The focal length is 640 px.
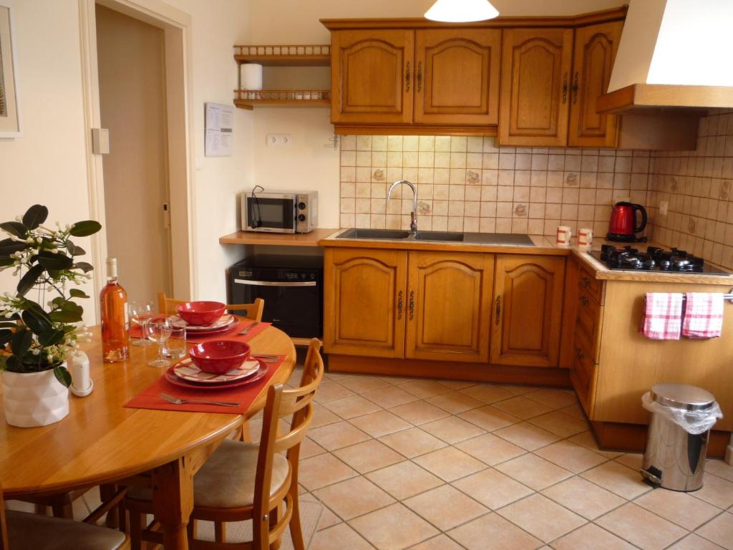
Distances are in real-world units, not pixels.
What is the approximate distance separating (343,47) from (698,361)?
262cm

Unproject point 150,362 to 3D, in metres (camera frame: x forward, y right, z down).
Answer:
(1.93, -0.65, 0.26)

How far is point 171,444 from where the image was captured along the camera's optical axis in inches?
55.8

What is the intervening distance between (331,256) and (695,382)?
206 cm

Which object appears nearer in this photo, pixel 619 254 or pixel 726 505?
pixel 726 505

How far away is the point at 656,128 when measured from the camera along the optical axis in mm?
3506

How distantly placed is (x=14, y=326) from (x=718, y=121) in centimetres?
323

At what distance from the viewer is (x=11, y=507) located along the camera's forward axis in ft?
7.41

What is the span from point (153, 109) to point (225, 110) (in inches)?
18.4

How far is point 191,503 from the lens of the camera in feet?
5.10

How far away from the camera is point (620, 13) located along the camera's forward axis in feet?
11.4

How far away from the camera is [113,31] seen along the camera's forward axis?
3.59m

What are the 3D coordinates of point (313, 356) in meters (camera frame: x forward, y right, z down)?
(1.95, -0.16, 0.25)

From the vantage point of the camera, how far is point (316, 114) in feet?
14.3

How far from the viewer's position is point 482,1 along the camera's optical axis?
8.16 feet

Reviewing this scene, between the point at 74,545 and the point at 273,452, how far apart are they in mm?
505

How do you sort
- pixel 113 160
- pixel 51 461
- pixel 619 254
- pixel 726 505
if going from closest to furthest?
pixel 51 461 → pixel 726 505 → pixel 619 254 → pixel 113 160

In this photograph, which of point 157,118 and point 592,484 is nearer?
point 592,484

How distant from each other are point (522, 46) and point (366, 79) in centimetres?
94

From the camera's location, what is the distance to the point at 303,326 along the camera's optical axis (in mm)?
4055

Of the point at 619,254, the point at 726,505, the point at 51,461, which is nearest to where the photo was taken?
the point at 51,461

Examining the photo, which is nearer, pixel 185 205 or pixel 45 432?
pixel 45 432

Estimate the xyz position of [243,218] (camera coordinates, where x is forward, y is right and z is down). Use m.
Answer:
(4.20, -0.81, -0.37)
